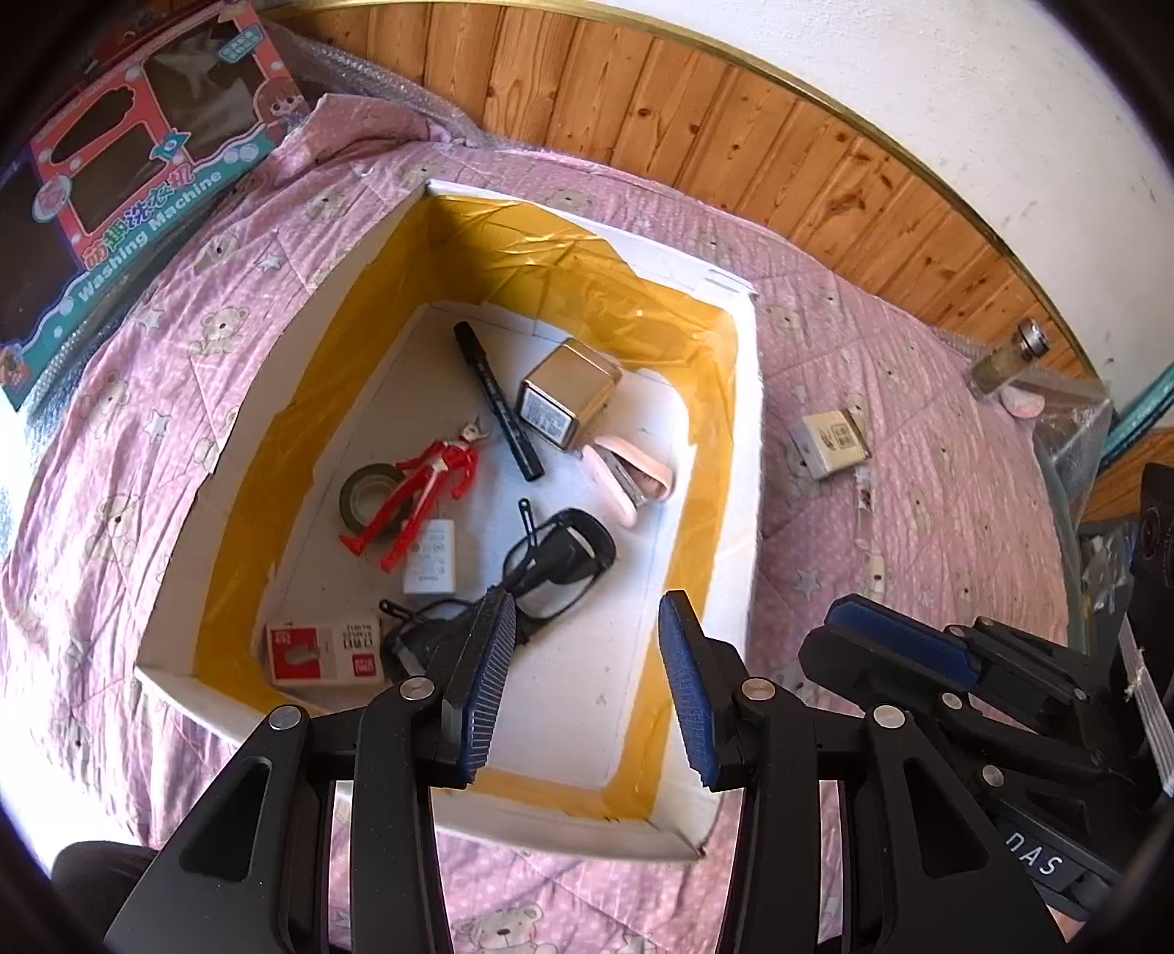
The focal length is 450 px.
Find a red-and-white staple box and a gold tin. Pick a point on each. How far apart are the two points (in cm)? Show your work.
Red-and-white staple box: at (324, 648), depth ≈ 20.8 cm
Gold tin: at (568, 392), depth ≈ 27.4 cm
Difference across the image ≈ 19.7 cm
Depth difference = 27.4 − 20.8 = 6.6 cm
Total distance = √(difference across the image² + depth difference²) = √(19.7² + 6.6²) = 20.8 cm
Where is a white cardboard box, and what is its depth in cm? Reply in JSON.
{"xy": [741, 455], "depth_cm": 21.0}
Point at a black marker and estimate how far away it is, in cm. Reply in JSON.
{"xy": [494, 401], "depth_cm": 29.7}
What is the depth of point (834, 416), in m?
0.365
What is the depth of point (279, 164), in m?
0.329
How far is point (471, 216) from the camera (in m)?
0.246
